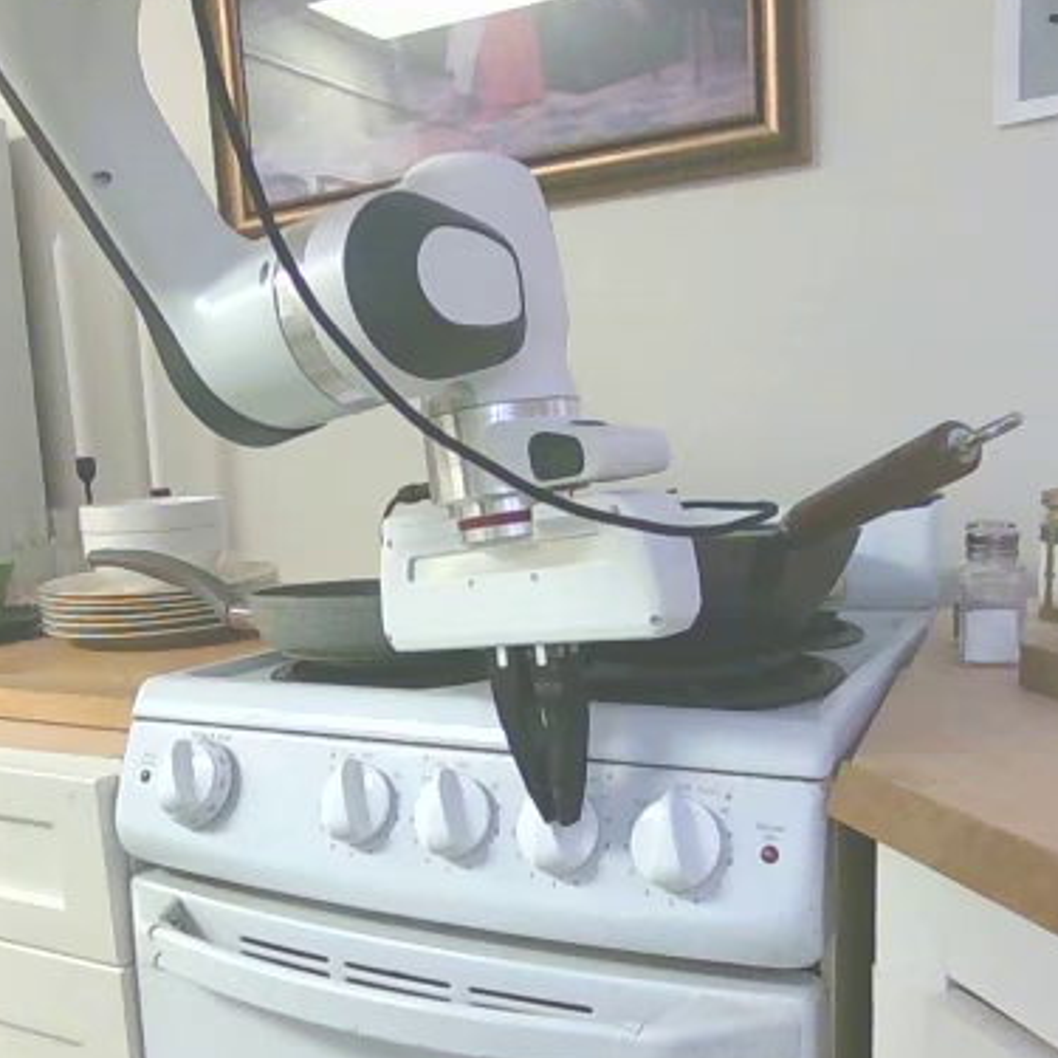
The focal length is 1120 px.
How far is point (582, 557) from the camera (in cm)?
56.0
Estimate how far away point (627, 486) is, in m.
0.538
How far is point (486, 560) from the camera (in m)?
0.604
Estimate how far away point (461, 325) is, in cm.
49.7
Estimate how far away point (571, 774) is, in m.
0.604
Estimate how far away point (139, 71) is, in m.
0.515
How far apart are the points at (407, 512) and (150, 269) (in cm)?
19.8
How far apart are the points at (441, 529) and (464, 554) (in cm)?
2.0
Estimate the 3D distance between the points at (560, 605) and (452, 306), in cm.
16.1
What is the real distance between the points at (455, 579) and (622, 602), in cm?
11.1
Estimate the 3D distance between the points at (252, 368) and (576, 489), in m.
0.165
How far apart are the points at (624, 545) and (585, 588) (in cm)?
3.4
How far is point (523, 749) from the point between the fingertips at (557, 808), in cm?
3.8
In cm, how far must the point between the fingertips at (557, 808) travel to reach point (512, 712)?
5.8
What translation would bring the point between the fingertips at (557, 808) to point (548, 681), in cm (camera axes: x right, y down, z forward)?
-0.6, -7.1, -2.2
